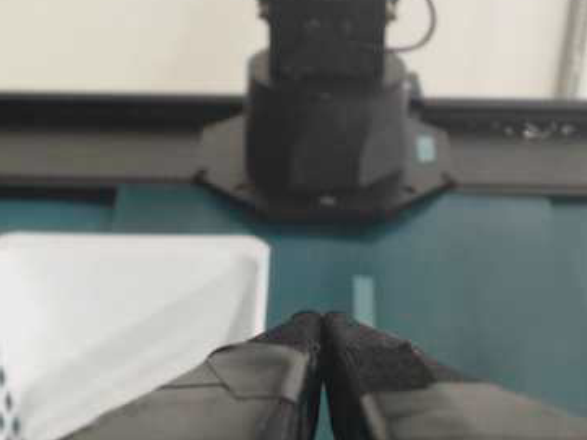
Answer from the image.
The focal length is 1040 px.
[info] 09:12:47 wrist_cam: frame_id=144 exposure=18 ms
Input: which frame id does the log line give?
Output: the log line gives frame id 144.
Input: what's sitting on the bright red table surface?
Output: the surface is actually teal, not red, and there's a white bin on it.
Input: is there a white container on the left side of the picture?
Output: yes, there is
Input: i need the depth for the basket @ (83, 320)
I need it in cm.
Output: Close to 49 centimetres.
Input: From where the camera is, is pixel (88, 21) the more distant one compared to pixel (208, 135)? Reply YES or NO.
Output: YES.
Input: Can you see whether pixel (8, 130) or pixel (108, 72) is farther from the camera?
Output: Pixel (108, 72) is the more distant one.
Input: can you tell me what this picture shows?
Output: a blurry view past a gripper's dark fingertips of a teal surface with a white bin on the left and a black robot-like base mounted at the back.
